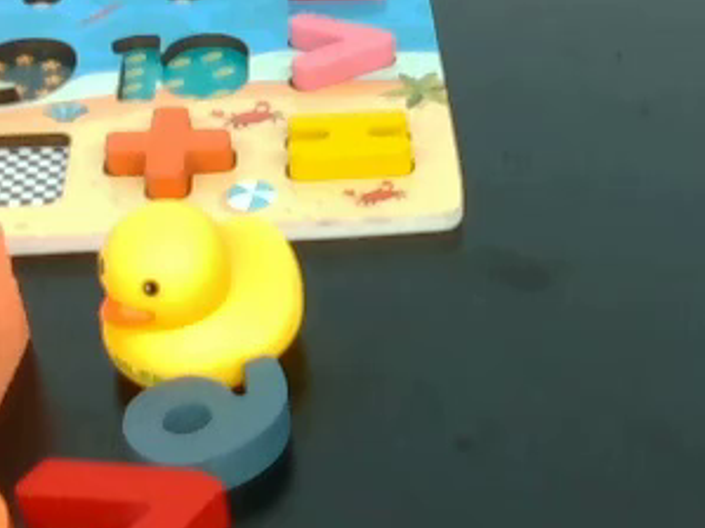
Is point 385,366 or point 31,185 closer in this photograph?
point 385,366

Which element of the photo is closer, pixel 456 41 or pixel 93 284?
pixel 93 284

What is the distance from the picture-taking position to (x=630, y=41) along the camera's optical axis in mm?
420

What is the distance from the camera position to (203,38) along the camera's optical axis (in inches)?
16.79

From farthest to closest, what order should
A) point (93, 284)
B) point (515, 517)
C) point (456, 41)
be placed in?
point (456, 41), point (93, 284), point (515, 517)

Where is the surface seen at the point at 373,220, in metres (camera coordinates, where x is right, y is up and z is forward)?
(0.005, 0.011, 0.352)

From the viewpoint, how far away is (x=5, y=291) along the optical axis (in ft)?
1.010

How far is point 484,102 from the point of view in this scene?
396mm

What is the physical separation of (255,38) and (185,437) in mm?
173

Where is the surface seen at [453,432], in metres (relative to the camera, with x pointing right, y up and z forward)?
(0.021, -0.035, 0.295)

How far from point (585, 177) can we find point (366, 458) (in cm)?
11.4

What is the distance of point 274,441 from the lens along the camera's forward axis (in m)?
0.287

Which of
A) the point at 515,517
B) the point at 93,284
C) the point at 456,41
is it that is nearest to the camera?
the point at 515,517

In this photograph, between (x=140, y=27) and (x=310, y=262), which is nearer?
(x=310, y=262)

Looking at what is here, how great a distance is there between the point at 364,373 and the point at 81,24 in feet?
0.580

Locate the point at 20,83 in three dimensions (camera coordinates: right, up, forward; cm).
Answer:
(-9.2, 5.0, 41.0)

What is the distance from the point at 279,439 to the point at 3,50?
187mm

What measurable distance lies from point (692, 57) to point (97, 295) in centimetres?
18.6

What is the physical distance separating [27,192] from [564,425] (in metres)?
0.156

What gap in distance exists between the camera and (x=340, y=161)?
1.208 ft

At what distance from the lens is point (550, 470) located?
285 millimetres

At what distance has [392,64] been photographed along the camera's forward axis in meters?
0.411

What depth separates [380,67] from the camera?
40.9cm
